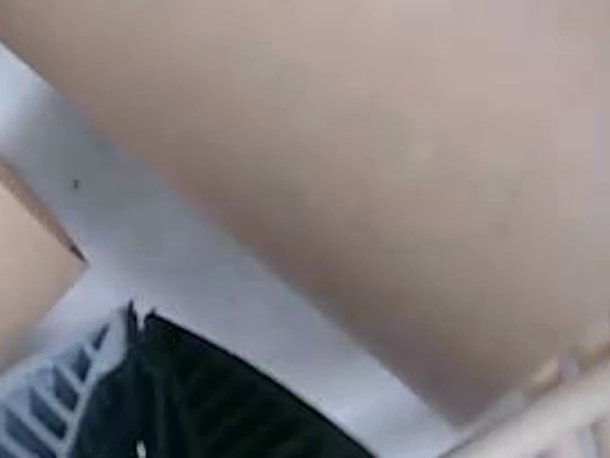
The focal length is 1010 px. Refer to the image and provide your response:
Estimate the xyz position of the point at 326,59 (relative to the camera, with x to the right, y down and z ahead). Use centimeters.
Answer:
(0.2, -1.5, 8.9)

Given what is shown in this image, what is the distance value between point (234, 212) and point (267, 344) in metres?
0.047

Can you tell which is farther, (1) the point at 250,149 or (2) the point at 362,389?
(2) the point at 362,389

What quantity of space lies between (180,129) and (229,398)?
0.101ft

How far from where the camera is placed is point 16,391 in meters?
0.105

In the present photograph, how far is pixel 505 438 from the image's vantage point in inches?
5.09

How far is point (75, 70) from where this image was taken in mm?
101

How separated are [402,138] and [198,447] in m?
0.039

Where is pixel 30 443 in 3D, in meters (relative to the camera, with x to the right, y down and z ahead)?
(-0.027, 0.021, 0.100)

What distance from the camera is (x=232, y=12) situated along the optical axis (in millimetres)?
90

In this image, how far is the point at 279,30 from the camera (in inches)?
3.50

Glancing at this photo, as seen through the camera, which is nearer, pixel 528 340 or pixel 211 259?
pixel 528 340

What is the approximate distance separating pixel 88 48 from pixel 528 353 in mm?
49

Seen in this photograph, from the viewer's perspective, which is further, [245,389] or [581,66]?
[245,389]

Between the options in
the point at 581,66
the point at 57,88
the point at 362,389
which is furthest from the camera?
the point at 362,389

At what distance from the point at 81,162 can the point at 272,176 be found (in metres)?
0.065

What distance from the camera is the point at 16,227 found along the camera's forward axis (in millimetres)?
112

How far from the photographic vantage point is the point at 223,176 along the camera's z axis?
0.321 ft

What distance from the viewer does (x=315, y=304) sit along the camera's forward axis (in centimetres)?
10.7

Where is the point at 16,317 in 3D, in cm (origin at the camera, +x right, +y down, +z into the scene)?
(-3.4, 1.1, 11.8)

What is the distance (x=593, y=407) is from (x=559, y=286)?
50mm

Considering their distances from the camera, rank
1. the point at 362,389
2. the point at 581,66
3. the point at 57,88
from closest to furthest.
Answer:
1. the point at 581,66
2. the point at 57,88
3. the point at 362,389

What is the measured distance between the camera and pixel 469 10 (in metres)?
0.087
